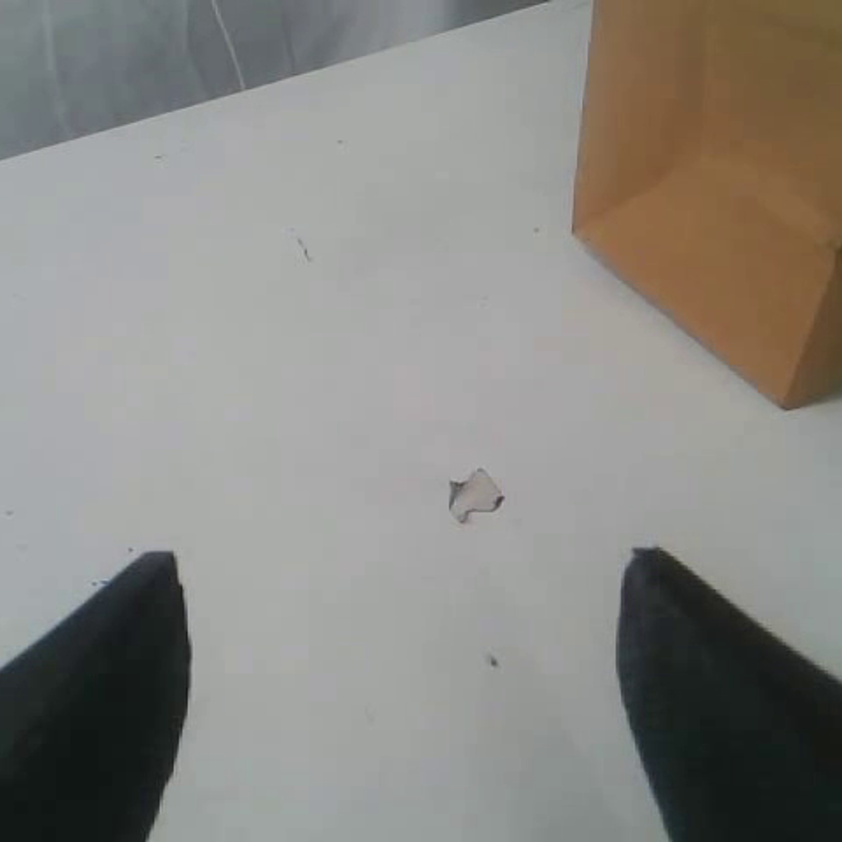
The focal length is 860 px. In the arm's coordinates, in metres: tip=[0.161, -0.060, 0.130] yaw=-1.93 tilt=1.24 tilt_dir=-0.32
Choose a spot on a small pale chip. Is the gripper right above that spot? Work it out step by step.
Small pale chip: pixel (476, 497)
Going straight down, the gripper lands: below the image
Offset right in the image: about 0.012 m
Offset up in the image: about 0.151 m
Image right, in the arm's axes = (cos(yaw), sin(yaw)) = (cos(-1.93), sin(-1.93)) = (-0.352, -0.936)
Image up, in the arm's axes = (-sin(yaw), cos(yaw)) = (0.936, -0.352)
Move = offset right * image right + offset up * image up = 0.012 * (-0.352, -0.936) + 0.151 * (0.936, -0.352) = (0.137, -0.064) m
Goal = tip + move = (0.161, -0.060) + (0.137, -0.064) = (0.298, -0.124) m
Length of the move = sqrt(0.137^2 + (-0.064)^2) = 0.151 m
Lined up (within 0.02 m)? 0.151 >= 0.02, so no
